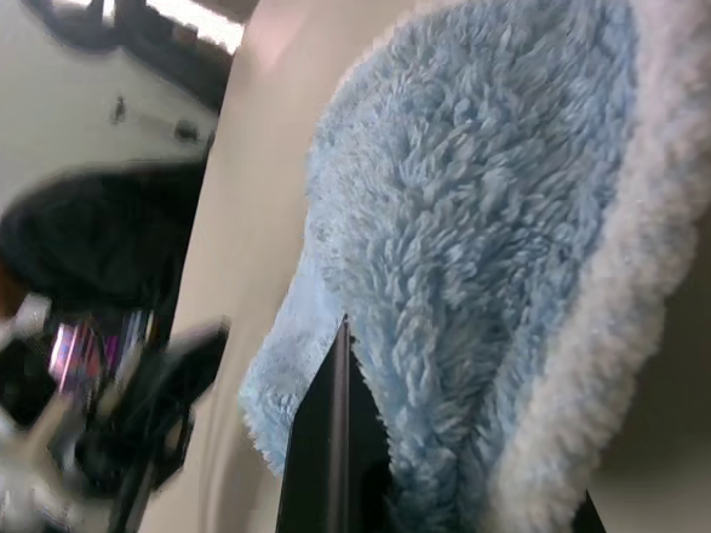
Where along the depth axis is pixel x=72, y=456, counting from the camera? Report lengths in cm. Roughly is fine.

22 centimetres.

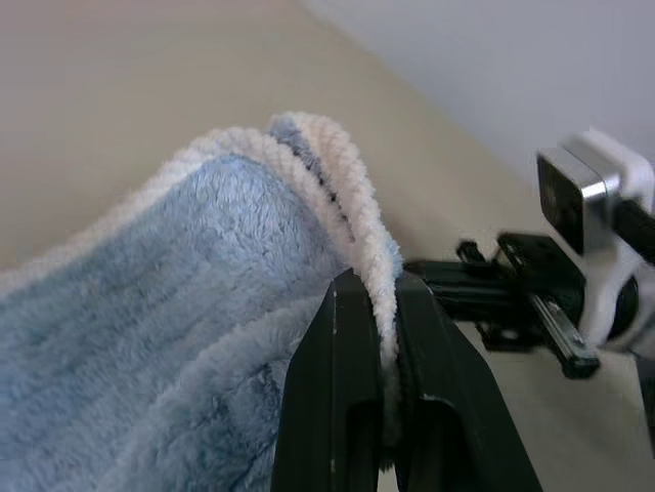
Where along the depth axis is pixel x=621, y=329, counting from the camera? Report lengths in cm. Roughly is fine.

19 centimetres.

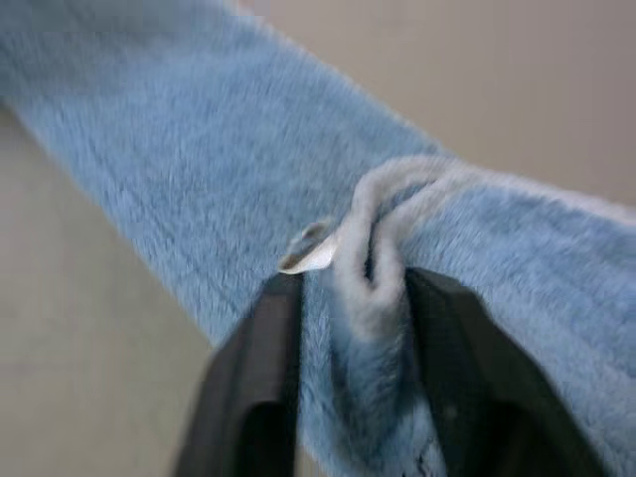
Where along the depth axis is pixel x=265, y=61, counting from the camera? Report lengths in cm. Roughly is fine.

15 centimetres.

